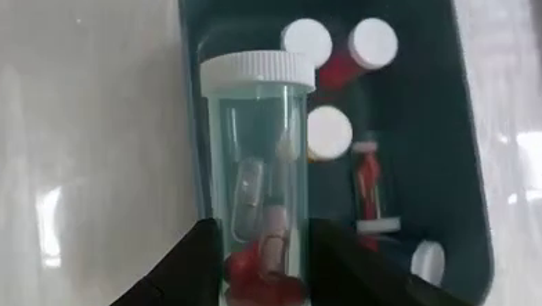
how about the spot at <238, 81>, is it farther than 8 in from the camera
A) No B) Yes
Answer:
A
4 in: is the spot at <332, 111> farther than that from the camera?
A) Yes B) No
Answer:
A
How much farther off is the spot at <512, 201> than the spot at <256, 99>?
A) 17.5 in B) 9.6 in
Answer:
B
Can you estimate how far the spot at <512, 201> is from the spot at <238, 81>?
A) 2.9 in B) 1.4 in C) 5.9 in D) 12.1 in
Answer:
D
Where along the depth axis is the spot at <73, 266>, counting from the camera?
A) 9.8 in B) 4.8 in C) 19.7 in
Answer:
A
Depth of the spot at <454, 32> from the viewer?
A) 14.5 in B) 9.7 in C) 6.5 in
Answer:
B
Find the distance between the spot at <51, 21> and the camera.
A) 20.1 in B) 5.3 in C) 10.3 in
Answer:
C
